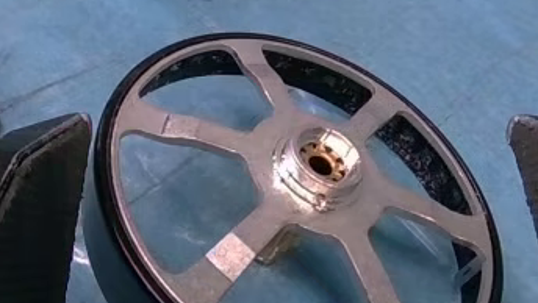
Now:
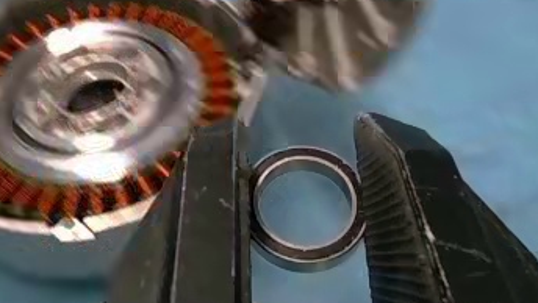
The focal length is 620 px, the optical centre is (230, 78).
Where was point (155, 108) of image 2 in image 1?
moved
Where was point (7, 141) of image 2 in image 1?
moved
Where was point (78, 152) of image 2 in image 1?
moved
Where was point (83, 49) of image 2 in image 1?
moved
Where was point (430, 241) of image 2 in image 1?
on the gripper
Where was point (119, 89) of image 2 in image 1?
moved
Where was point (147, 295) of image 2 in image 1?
on the gripper
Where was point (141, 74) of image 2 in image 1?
moved
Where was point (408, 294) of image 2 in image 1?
on the gripper
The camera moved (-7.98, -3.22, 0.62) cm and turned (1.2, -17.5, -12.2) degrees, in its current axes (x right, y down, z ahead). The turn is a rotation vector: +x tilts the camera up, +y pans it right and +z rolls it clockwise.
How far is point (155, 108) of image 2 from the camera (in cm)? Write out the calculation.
Match in image 1: it moved, so can't triangulate
Depth ≈ 15.9 cm
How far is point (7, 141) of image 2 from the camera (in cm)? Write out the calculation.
Match in image 1: it moved, so can't triangulate
Depth ≈ 15.5 cm
